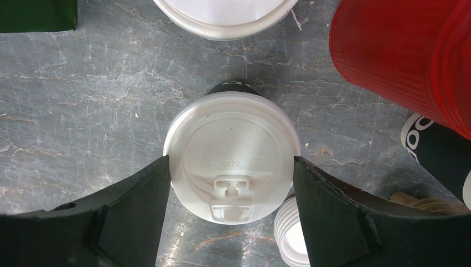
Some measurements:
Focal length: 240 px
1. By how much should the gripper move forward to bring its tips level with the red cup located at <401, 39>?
Roughly 4.0 centimeters ahead of the tips.
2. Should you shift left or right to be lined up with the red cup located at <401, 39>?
It's right for the red cup located at <401, 39>.
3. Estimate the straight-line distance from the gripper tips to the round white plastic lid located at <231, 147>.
roughly 1.2 centimeters
